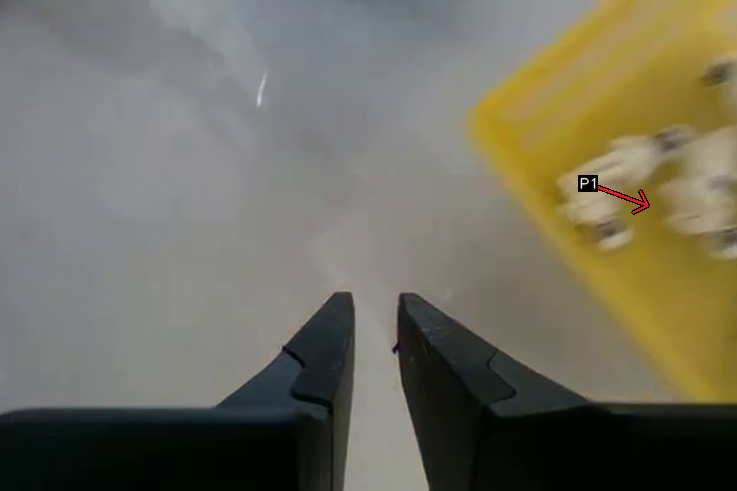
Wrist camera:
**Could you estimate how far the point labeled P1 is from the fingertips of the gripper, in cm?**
about 13.3 centimeters

